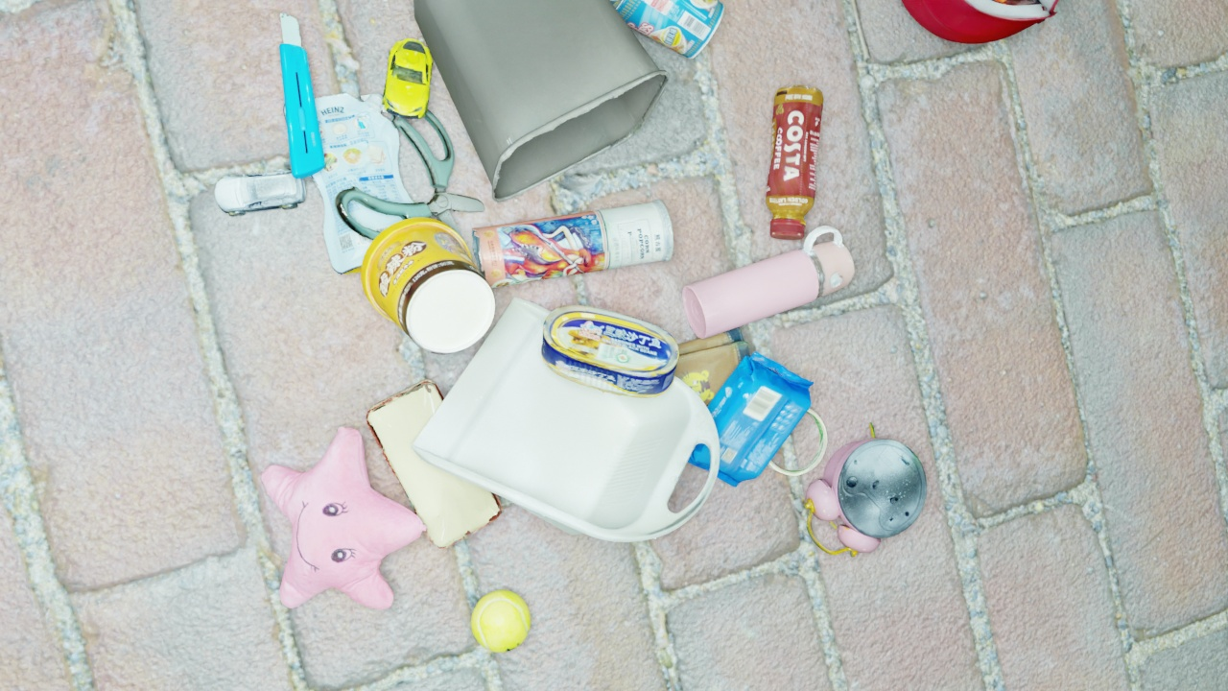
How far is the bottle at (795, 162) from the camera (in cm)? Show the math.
Edge pixels: (799, 86), (787, 239)
Real size across the line of sight ≈ 18.2 cm
Size in the image = √((799 − 787)² + (239 − 86)²) = 153 px
Focal length ≈ 880 px
Distance from the camera = focal length × real size / size in the image = 880 × 18.2 / 153 = 104.7 cm
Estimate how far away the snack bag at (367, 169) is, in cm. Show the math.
Edge pixels: (323, 96), (355, 269)
Real size across the line of sight ≈ 18.9 cm
Size in the image = √((355 − 323)² + (269 − 96)²) = 176 px
Distance from the camera = focal length × real size / size in the image = 880 × 18.9 / 176 = 94.5 cm
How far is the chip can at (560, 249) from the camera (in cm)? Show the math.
Edge pixels: (477, 258), (672, 229)
Real size across the line of sight ≈ 21.9 cm
Size in the image = √((672 − 477)² + (258 − 229)²) = 197 px
Distance from the camera = focal length × real size / size in the image = 880 × 21.9 / 197 = 97.8 cm
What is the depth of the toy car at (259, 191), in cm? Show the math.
Edge pixels: (214, 196), (305, 191)
Real size across the line of sight ≈ 9.5 cm
Size in the image = √((305 − 214)² + (196 − 191)²) = 91 px
Distance from the camera = focal length × real size / size in the image = 880 × 9.5 / 91 = 91.9 cm
